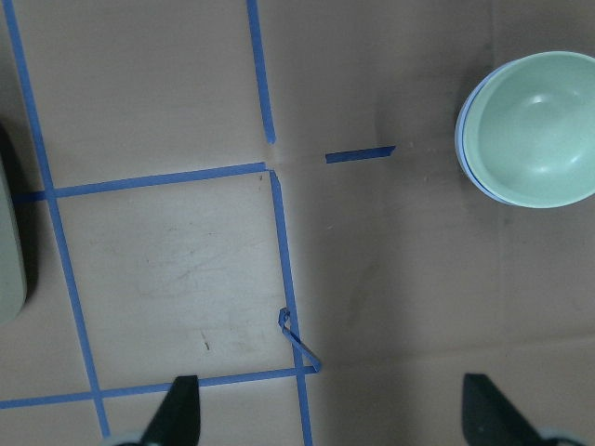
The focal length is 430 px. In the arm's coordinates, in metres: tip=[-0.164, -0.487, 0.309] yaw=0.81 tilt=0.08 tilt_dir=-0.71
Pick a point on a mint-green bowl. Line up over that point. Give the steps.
Mint-green bowl: pixel (530, 124)
Going straight down, the gripper lands at: (310, 223)
Error right in the picture ≈ 0.223 m
Error up in the picture ≈ 0.103 m
Picture right, in the arm's axes = (cos(yaw), sin(yaw)) = (cos(0.81), sin(0.81)) = (0.689, 0.724)
Picture up, in the arm's axes = (-sin(yaw), cos(yaw)) = (-0.724, 0.689)
Move = error right × picture right + error up × picture up = 0.223 × (0.689, 0.724) + 0.103 × (-0.724, 0.689) = (0.079, 0.232) m
New position = tip + move = (-0.164, -0.487) + (0.079, 0.232) = (-0.085, -0.255) m
Length of the move = √(0.079² + 0.232²) = 0.245 m
Lined up before moving (within 0.02 m)? 0.245 ≥ 0.02, so no
